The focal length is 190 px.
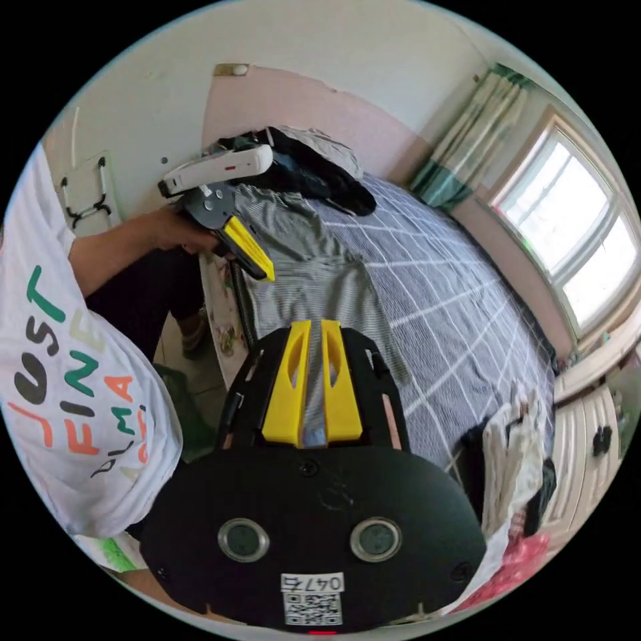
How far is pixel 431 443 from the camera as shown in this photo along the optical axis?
0.285 m

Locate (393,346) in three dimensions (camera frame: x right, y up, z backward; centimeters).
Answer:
(14.3, -4.2, -35.6)

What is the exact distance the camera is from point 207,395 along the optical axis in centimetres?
56.9

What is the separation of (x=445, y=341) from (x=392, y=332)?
20.5 cm

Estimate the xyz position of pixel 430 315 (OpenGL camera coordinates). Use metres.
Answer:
(0.300, 0.028, -0.469)

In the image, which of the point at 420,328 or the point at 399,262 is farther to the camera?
the point at 399,262

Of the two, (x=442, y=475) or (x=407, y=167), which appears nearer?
(x=442, y=475)

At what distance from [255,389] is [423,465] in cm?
6.9

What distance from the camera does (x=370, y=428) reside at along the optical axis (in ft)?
0.200

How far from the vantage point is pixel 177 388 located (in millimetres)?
526

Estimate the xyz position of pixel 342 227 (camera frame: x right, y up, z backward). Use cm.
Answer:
(6.3, 29.4, -51.6)

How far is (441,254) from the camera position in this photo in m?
0.724

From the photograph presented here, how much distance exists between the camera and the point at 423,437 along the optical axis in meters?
0.286

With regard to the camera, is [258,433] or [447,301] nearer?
[258,433]

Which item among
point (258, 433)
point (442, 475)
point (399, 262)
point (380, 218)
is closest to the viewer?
point (442, 475)

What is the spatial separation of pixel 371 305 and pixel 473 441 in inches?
14.96

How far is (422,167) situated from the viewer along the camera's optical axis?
1.169 meters

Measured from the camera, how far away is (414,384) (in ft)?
1.126

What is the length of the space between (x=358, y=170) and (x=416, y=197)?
784 millimetres

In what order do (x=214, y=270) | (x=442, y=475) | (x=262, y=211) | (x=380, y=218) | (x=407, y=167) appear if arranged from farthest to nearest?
(x=407, y=167) → (x=380, y=218) → (x=262, y=211) → (x=214, y=270) → (x=442, y=475)

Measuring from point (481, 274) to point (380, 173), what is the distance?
1.074 metres

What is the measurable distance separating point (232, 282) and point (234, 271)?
19 mm

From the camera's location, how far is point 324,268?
15.14 inches
